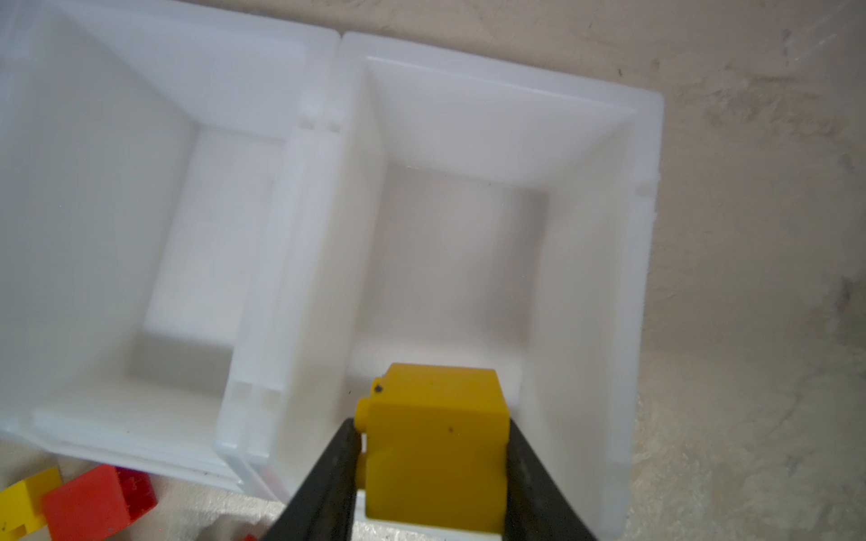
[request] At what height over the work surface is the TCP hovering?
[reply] I'd estimate 8.1 cm.
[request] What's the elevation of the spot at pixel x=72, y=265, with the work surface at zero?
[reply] It's 4.7 cm up.
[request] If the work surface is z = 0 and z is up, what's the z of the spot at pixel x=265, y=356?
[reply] Its height is 8.0 cm.
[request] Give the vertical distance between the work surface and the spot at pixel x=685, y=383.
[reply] Its height is 0.0 cm.
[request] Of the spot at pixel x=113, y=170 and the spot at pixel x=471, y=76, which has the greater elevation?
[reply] The spot at pixel x=471, y=76 is higher.
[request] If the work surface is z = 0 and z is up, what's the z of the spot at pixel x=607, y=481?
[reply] Its height is 7.8 cm.
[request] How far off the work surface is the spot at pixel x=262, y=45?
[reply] Its height is 7.8 cm.
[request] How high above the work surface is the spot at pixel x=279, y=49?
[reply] Its height is 7.8 cm.
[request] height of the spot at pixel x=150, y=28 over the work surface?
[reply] Its height is 7.7 cm.
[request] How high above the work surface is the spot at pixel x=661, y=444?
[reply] It's 0.0 cm up.
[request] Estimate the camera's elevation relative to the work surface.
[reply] It's 18.1 cm up.
